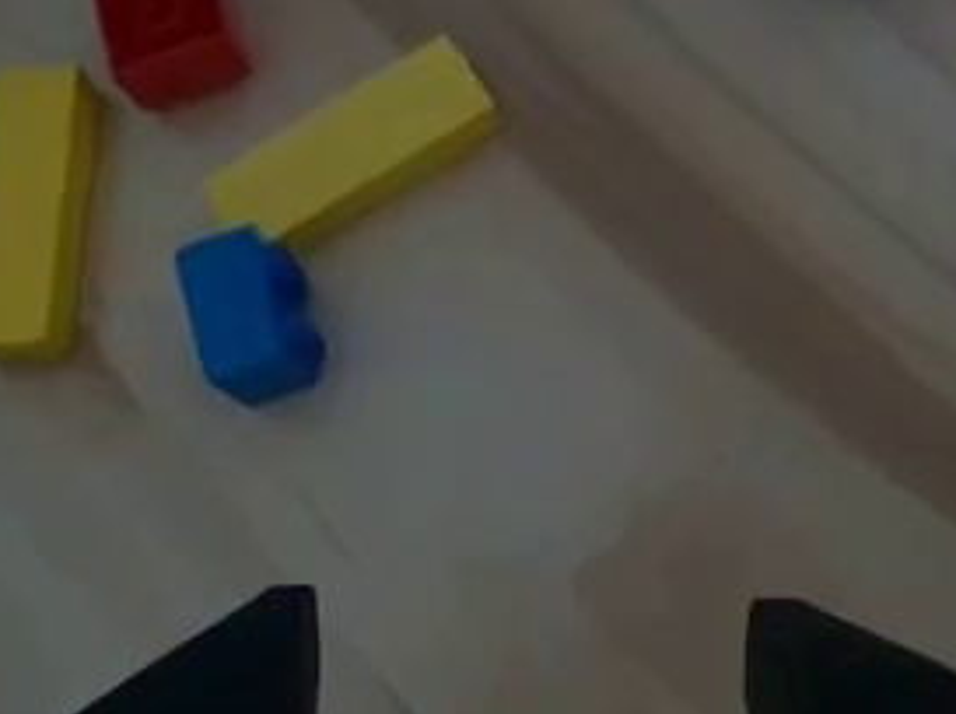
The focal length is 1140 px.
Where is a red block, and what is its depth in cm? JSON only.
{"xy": [166, 15], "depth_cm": 28.1}
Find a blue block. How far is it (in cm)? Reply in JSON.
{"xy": [243, 316], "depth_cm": 25.2}
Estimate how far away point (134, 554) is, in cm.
27.9
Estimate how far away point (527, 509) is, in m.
0.269
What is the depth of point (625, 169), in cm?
28.1
